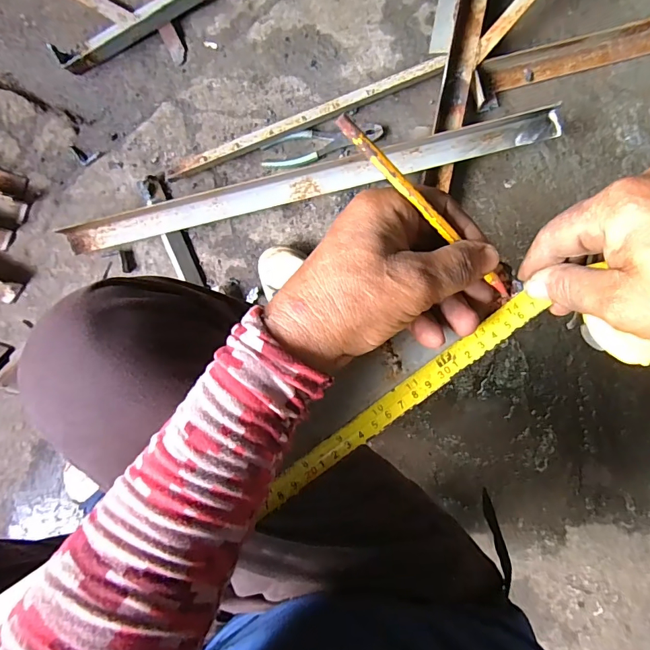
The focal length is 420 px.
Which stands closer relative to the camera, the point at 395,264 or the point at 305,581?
the point at 395,264

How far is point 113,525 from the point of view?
0.596ft

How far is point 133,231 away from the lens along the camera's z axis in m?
0.71

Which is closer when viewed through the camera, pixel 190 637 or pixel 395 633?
pixel 190 637

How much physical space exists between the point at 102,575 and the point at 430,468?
2.050 feet

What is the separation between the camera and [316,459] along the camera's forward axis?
0.26 meters

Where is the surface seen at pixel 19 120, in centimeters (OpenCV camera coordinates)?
(-49.9, -33.8, 72.4)

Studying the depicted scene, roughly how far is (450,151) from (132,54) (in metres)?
0.55

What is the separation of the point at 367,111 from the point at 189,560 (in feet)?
2.28

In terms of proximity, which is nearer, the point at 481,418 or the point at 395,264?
the point at 395,264

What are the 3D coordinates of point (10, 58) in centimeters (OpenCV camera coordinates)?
(-52.8, -45.1, 74.3)

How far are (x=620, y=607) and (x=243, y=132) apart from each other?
105.3 cm

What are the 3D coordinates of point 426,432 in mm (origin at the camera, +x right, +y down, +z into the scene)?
(178, 184, 720)

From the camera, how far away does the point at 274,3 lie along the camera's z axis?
0.69m

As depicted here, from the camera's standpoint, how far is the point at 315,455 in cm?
25.7

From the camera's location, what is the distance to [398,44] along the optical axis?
27.09 inches

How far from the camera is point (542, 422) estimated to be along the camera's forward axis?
0.71 m

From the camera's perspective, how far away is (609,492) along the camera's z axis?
0.71 m

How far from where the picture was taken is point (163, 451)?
190 millimetres

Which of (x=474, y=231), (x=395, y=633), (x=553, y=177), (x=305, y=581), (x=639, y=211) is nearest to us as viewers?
(x=639, y=211)

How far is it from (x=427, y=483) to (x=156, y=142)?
0.73 m

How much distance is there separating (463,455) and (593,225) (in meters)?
0.60

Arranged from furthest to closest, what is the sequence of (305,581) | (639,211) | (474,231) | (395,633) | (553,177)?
(553,177) → (305,581) → (395,633) → (474,231) → (639,211)
